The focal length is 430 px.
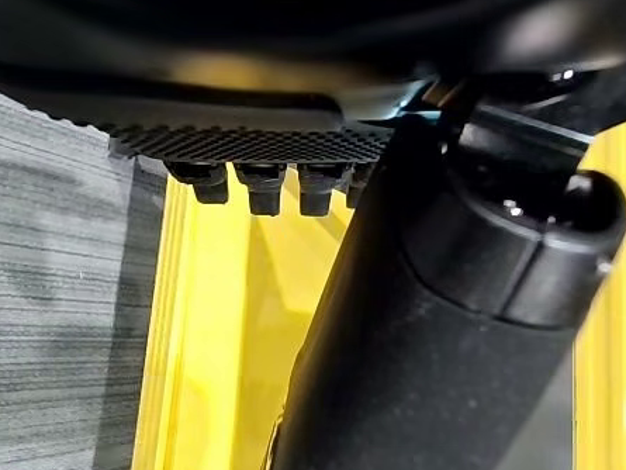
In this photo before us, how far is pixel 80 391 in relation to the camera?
0.530 m

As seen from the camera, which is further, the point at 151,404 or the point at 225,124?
the point at 151,404

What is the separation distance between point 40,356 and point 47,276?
0.313 ft

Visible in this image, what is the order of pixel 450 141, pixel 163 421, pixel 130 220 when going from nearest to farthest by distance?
1. pixel 450 141
2. pixel 163 421
3. pixel 130 220

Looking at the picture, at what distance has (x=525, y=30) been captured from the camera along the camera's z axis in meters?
0.049

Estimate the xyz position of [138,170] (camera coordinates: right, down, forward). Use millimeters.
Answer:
(-248, -91, 598)

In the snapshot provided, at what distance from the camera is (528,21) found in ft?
0.158

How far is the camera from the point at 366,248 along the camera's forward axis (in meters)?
0.068

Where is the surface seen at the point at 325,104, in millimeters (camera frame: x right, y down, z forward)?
(2, -19, 62)

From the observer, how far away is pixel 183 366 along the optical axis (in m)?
0.426

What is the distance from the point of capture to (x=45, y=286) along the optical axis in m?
0.508

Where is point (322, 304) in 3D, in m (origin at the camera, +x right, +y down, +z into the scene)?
(0.002, 0.013, 0.080)

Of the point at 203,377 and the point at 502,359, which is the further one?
the point at 203,377

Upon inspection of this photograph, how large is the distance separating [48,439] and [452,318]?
1.974 feet

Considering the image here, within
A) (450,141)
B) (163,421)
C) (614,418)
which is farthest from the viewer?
(163,421)

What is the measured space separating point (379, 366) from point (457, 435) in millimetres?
18

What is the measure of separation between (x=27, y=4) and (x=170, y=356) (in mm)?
418

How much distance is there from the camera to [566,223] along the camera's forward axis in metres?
0.058

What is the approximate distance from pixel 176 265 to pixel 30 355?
0.745ft

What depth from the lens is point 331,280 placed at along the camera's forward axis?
78 mm

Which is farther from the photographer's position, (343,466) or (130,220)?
(130,220)

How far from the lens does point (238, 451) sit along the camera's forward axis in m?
0.470
